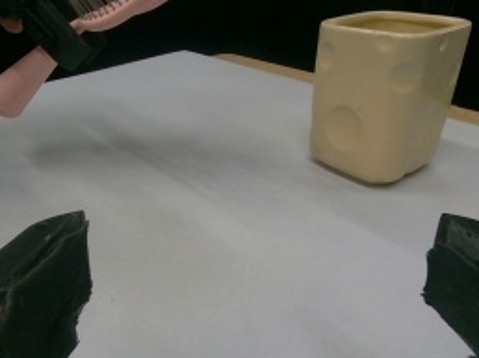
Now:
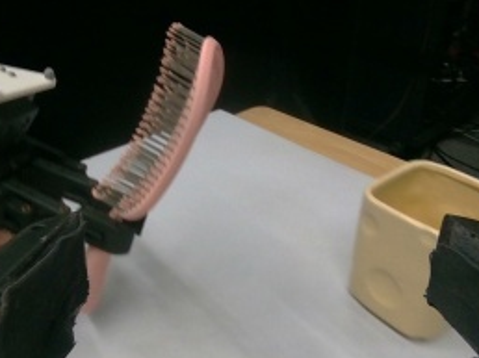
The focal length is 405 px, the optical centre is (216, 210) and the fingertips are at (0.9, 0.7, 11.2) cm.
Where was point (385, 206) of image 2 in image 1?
[342, 28]
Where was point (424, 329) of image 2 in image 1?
[386, 169]
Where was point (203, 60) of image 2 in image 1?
out of view
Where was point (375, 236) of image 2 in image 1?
[333, 68]
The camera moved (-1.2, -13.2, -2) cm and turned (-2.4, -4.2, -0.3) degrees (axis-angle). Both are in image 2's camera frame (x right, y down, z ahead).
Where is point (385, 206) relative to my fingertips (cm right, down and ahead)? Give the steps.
In image 1: (342, 28)
Lens distortion: small
Corrected for the turn = (342, 28) rotated by (2.4, 4.2, 0.3) degrees = (379, 3)
Disparity in y = 3 - 206 = -203 px
Pixels from centre = 3 - 210 = -207 px
Depth = (focal length * move down - pixels from centre * move ahead) / disparity = (405 * (-13.2) - (-207) * (-2)) / (-203) = (-5346 - 414) / (-203) = -5760 / (-203) = 28.4 cm
Right of the camera = (x - centre x) * depth / focal length = (385 - 216) * 28.4 / 405 = 11.9 cm
Down from the camera = (y - centre y) * depth / focal length = (206 - 210) * 28.4 / 405 = -0.3 cm
Offset = (right, down, depth) - fingertips = (11.9, -0.3, 28.4) - (0.9, 0.7, 11.2) = (11.0, -1.0, 17.2) cm
Would the fingertips close on that exact spot? no
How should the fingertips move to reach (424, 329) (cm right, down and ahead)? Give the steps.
In image 1: (386, 169)
Lens distortion: small
Corrected for the turn = (386, 169) rotated by (2.4, 4.2, 0.3) degrees = (423, 151)
Disparity in y = 151 - 329 = -178 px
Pixels from centre = 151 - 210 = -59 px
Depth = (focal length * move down - pixels from centre * move ahead) / disparity = (405 * (-13.2) - (-59) * (-2)) / (-178) = (-5346 - 118) / (-178) = -5464 / (-178) = 30.7 cm
Right of the camera: about 15.9 cm
Down from the camera: about 9.1 cm
Offset = (right, down, depth) - fingertips = (15.9, 9.1, 30.7) - (0.9, 0.7, 11.2) = (15.0, 8.4, 19.5) cm
Would the fingertips close on that exact spot? no
